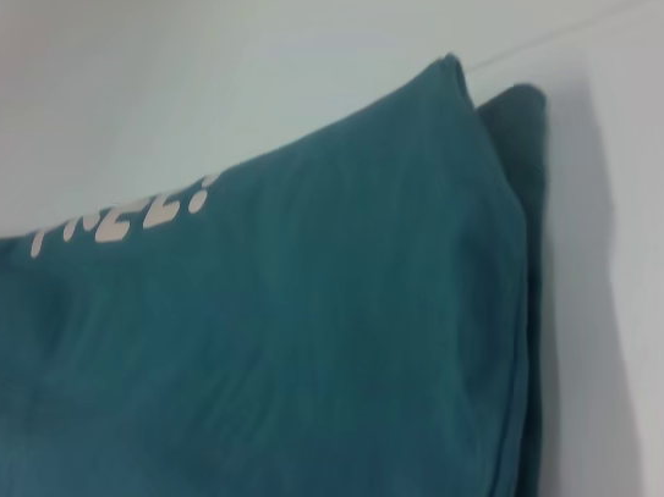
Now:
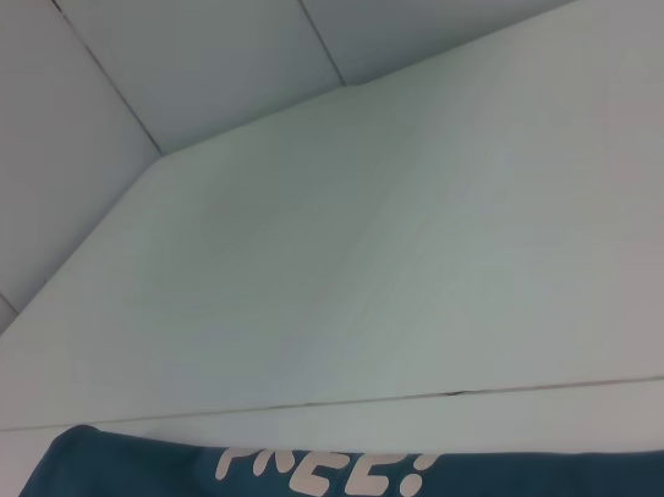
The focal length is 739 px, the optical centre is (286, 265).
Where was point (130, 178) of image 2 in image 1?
out of view
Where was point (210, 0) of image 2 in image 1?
out of view
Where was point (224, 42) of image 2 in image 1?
out of view
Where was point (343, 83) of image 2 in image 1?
out of view
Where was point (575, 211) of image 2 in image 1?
out of view
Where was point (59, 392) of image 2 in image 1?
out of view
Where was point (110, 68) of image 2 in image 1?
out of view
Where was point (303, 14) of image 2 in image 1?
out of view
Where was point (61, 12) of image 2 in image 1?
out of view
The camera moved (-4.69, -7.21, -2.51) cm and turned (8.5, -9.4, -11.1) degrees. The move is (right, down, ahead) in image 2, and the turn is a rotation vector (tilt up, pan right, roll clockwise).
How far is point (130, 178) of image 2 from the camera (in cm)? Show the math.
Same point in image 1: out of view, so can't triangulate
Estimated depth ≈ 123.9 cm
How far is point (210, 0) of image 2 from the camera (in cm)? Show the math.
Same point in image 1: out of view, so can't triangulate
Estimated depth ≈ 103.2 cm
